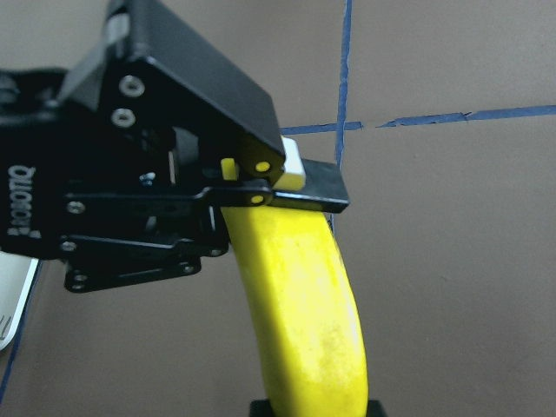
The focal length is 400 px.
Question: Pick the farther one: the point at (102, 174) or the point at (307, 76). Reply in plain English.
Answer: Of the point at (102, 174) and the point at (307, 76), the one farther from the camera is the point at (307, 76).

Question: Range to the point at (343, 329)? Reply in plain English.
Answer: From where the picture was taken, the point at (343, 329) is about 13.8 centimeters away.

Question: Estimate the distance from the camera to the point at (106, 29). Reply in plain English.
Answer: From the viewpoint of this photo, the point at (106, 29) is 10.6 centimeters away.

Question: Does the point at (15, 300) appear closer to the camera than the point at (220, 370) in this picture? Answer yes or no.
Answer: no

